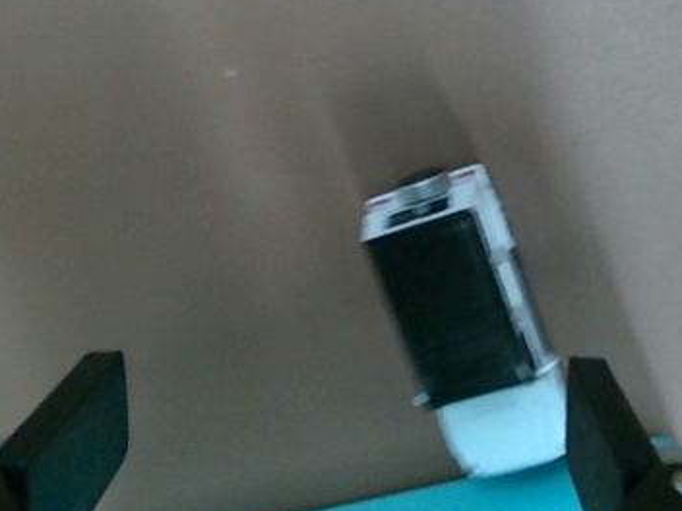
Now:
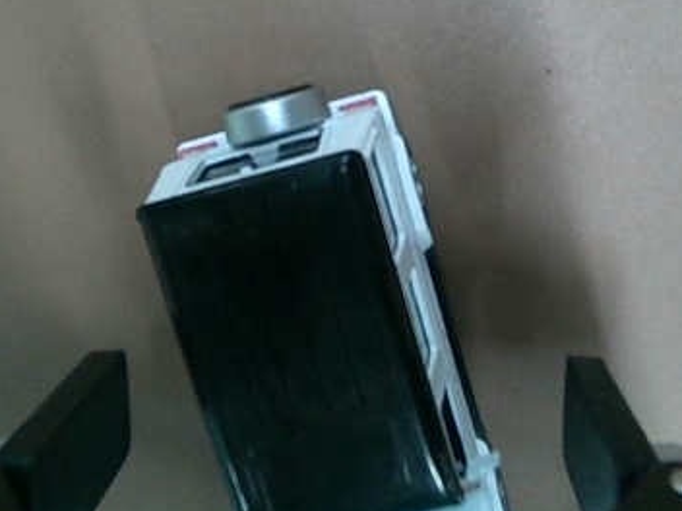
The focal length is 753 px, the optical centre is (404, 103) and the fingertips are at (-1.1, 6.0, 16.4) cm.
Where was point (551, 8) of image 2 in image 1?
[566, 87]
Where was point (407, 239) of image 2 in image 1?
[499, 245]
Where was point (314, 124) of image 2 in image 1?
[445, 191]
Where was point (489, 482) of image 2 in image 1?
[556, 370]
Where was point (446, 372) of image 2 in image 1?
[527, 310]
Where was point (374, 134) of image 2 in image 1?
[477, 195]
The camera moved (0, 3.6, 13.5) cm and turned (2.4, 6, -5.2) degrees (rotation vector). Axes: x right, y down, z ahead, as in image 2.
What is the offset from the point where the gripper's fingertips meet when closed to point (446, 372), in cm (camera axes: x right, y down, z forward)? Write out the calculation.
In image 1: (527, 310)
Lens distortion: small, but the parallax is too slight for a reliable depth
Depth ≈ 15.4 cm
Right of the camera = (x − centre x) × depth / focal length = (446 − 404) × 15.4 / 753 = 0.9 cm
Down from the camera = (y − centre y) × depth / focal length = (372 − 103) × 15.4 / 753 = 5.5 cm
From the fingertips = (right, down, depth) − fingertips = (0.9, 5.5, 15.4) − (-1.1, 6.0, 16.4) = (2.0, -0.5, -1.0) cm
Between the fingers? yes
